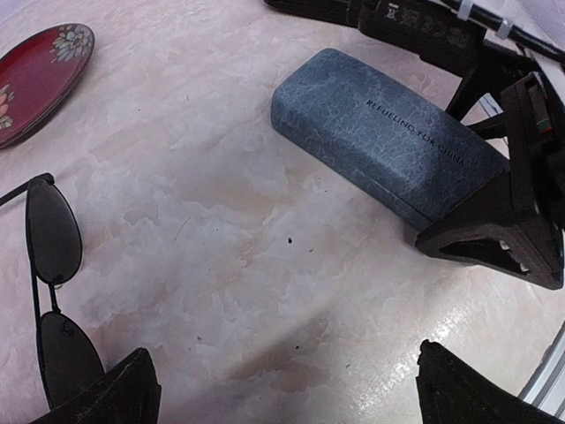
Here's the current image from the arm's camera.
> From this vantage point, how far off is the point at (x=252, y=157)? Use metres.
Roughly 0.189 m
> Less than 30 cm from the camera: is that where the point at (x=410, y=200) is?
Yes
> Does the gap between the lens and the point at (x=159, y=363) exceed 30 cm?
No
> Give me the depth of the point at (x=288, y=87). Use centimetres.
Roughly 16.8 cm
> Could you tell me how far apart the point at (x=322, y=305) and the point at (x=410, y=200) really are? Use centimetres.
Roughly 7.2 cm
